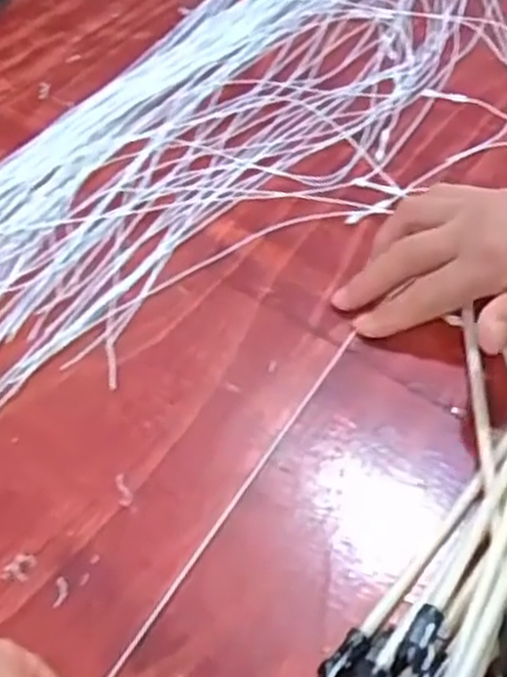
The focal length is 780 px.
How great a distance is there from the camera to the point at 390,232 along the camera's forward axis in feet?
1.400

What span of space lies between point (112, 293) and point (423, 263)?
176 mm

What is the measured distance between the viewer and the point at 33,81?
0.566m

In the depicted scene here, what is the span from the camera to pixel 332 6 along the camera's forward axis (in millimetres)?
594

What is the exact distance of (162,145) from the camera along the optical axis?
513 millimetres

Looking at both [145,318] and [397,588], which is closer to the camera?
[397,588]

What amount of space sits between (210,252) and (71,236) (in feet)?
0.278

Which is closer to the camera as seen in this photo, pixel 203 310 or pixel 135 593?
pixel 135 593

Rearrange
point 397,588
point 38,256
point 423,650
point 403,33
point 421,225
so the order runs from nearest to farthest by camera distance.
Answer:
point 423,650 < point 397,588 < point 421,225 < point 38,256 < point 403,33

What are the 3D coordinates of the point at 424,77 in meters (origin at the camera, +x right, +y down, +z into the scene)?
(0.122, -0.185, 0.535)

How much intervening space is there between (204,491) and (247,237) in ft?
0.516

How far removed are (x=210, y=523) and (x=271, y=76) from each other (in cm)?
32.1

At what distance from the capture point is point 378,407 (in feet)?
1.326

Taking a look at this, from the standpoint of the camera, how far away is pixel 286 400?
0.408 meters

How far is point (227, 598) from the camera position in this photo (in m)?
0.359

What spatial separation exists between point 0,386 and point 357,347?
18.6 cm

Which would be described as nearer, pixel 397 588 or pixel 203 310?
pixel 397 588

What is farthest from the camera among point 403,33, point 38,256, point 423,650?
point 403,33

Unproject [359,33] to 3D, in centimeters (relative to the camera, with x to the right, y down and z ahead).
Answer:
(8.1, -23.4, 57.4)

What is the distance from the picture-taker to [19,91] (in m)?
0.560

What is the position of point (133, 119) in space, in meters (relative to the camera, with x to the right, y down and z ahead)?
(-0.083, -0.150, 0.527)

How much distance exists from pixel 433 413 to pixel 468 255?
8.2 centimetres

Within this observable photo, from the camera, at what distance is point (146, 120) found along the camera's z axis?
52.8cm
